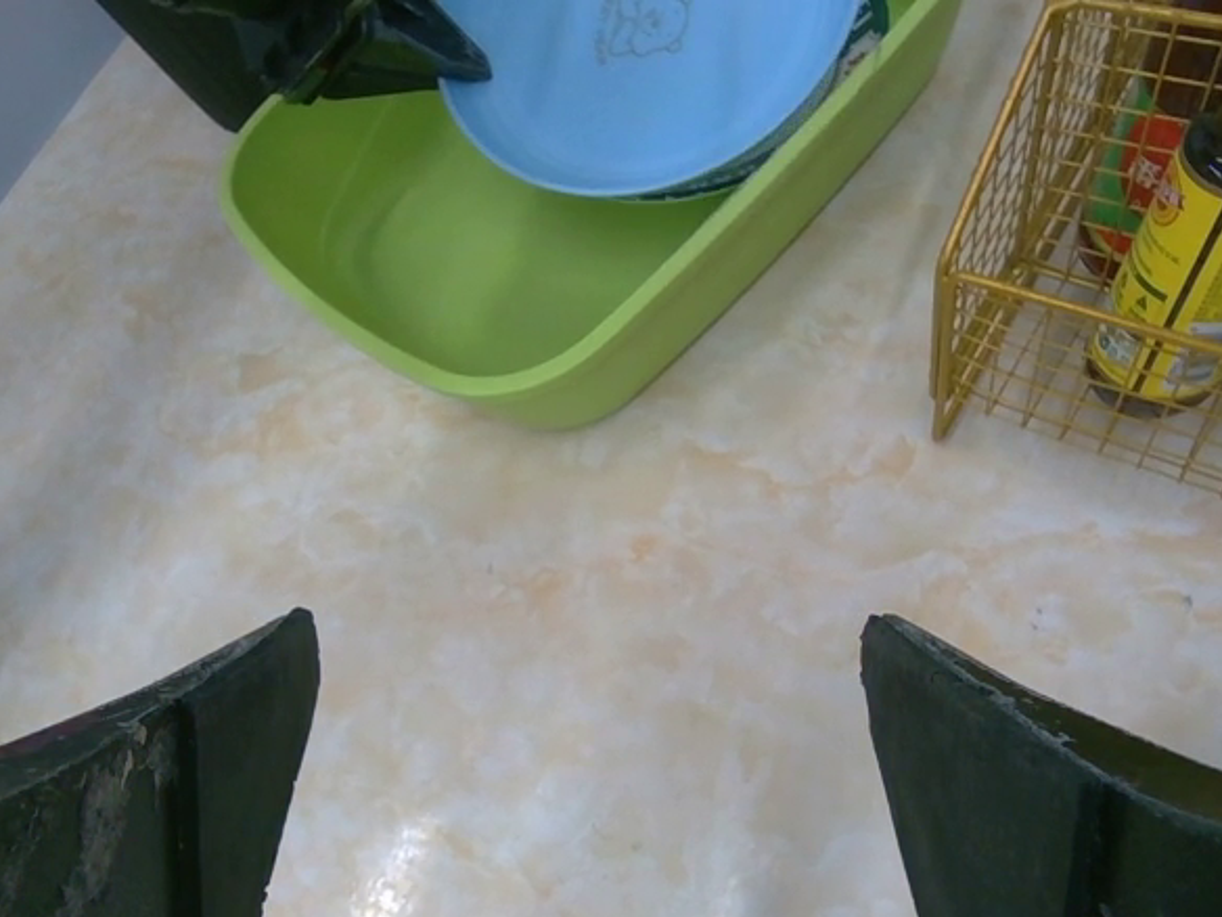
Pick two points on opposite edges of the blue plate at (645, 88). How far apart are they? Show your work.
Actual size ≈ 16.8 cm
Edges: (446, 99), (810, 99)
Size in pixels = 810 − 446 = 364 px
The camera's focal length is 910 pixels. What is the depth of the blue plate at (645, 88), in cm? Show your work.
Depth = focal length × actual size / size in pixels = 910 × 16.8 / 364 = 42.0 cm
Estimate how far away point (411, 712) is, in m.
0.396
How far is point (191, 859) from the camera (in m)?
0.102
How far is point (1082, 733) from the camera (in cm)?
9.5
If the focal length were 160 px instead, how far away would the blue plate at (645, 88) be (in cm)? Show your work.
Depth = focal length × actual size / size in pixels = 160 × 16.8 / 364 = 7.4 cm
